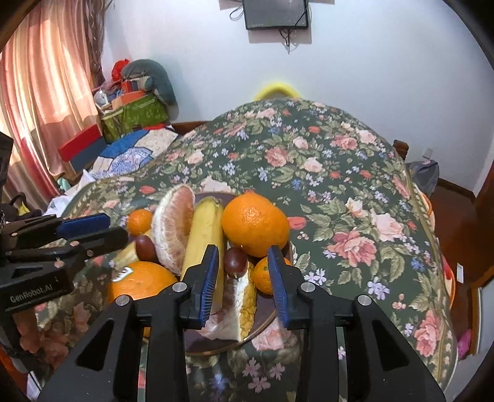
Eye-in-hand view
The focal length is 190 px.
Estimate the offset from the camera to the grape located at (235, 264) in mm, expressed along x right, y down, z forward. (-5, 49, 152)
